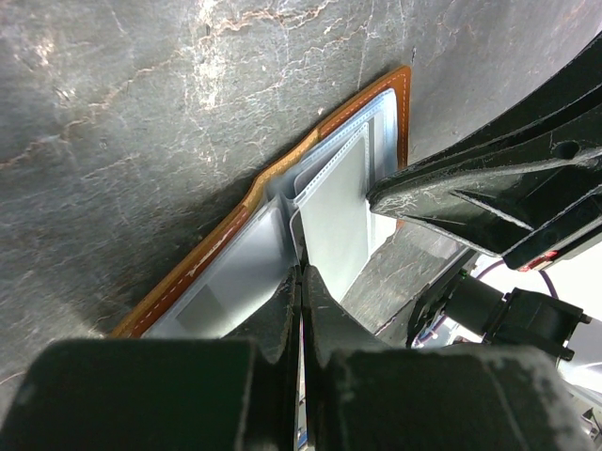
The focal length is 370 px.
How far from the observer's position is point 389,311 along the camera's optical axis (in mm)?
348

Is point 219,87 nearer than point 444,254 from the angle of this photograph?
Yes

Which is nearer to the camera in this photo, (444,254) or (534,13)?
(534,13)

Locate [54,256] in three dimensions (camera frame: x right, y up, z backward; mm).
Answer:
(-61, -7, -88)

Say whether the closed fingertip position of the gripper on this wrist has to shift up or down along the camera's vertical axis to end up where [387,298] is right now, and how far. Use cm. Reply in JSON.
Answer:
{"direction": "down", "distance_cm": 4.3}

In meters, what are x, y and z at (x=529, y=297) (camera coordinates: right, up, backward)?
(0.257, -0.082, -0.422)

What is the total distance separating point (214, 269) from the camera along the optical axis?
0.396ft

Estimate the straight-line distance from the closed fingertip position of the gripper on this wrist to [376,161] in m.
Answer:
0.065

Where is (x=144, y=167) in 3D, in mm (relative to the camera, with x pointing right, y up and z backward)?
(-42, 15, -95)

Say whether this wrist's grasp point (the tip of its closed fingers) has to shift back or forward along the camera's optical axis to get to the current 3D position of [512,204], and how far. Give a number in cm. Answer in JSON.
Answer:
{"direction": "forward", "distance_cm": 2.9}

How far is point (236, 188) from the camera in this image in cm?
12.3

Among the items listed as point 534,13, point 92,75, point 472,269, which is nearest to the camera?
point 92,75

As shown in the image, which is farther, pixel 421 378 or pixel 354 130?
pixel 354 130

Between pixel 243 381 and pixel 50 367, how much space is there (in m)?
0.017

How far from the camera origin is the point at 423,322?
43.9 cm

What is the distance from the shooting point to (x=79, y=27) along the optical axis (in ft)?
0.233

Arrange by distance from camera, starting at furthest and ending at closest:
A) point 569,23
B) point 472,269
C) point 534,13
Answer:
point 472,269 > point 569,23 > point 534,13

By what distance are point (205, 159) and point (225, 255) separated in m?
0.032

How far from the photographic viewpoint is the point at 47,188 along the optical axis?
8.0 centimetres

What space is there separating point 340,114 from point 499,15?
0.157 meters

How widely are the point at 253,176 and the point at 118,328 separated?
2.50 inches

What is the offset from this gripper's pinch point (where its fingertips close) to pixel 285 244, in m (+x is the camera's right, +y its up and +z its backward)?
(-0.006, 0.013, 0.005)

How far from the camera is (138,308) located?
110 mm

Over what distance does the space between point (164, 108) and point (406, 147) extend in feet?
0.444

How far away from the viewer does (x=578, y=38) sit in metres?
0.431

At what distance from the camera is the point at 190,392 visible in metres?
0.031

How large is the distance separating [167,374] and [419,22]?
6.90 inches
